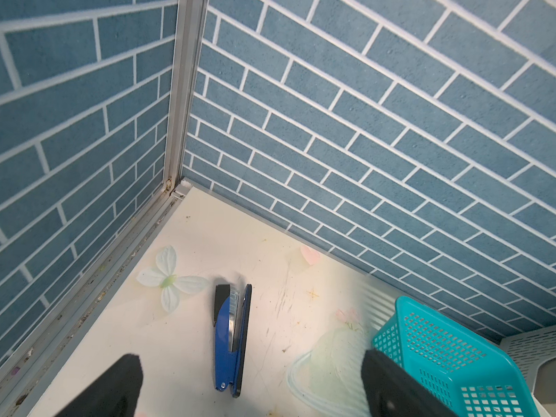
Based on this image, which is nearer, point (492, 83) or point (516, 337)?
point (492, 83)

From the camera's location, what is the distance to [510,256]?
0.52 m

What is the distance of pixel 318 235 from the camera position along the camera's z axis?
1.961ft

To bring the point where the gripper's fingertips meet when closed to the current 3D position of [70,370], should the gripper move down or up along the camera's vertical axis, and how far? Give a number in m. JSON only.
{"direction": "down", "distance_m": 0.134}

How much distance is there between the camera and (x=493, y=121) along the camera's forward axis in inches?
15.41

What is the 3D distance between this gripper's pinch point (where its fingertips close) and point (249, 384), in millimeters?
315

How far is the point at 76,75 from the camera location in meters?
0.22

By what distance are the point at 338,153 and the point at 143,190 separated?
1.325ft

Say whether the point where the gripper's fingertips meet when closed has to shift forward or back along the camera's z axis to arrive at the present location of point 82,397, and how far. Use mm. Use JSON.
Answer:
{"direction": "back", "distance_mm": 31}

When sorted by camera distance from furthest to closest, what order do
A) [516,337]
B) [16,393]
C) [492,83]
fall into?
[516,337] > [492,83] > [16,393]

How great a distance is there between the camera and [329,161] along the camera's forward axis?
1.572 feet

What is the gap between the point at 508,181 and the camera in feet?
1.43

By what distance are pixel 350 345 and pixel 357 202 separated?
0.27 meters

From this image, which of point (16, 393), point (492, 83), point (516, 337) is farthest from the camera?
point (516, 337)

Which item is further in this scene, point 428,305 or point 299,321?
point 428,305

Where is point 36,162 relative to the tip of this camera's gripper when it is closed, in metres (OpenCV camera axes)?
(-0.227, -0.100, 0.115)

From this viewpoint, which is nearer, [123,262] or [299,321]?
[123,262]

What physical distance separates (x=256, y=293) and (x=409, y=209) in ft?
1.13

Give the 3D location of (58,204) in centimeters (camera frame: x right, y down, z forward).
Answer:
(-26.6, -0.5, 25.4)

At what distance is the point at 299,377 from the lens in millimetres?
377

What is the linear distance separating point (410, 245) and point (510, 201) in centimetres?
17.3

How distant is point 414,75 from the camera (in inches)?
14.83

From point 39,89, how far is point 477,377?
761 millimetres

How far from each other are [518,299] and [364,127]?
524 millimetres

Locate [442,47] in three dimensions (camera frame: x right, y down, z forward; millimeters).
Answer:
(216, -199, 353)

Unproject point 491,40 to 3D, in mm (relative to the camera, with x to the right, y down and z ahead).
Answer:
(265, -196, 342)

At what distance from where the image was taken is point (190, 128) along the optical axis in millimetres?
496
